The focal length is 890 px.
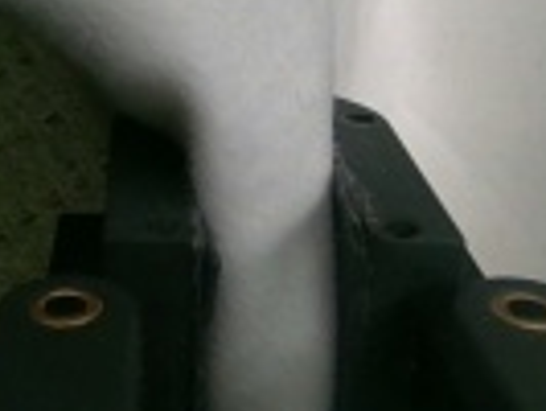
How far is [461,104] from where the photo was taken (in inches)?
5.98

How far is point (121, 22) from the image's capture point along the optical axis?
0.265 ft

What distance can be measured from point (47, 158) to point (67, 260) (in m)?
0.221

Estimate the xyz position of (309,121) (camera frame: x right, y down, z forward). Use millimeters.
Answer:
(3, -9, 90)

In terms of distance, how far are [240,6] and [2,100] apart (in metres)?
0.240

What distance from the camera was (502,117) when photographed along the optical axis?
147mm

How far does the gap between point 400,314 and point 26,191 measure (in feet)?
0.759

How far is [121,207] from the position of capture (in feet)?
0.268

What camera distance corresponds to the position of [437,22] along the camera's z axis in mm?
158

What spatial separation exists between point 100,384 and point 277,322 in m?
0.029

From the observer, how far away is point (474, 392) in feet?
0.221

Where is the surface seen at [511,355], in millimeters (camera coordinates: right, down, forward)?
(17, 11, 69)

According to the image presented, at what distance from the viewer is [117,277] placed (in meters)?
0.078

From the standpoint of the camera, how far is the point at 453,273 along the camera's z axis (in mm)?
80

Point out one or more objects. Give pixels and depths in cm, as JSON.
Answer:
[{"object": "cloth", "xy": [281, 30], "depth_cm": 8.7}]
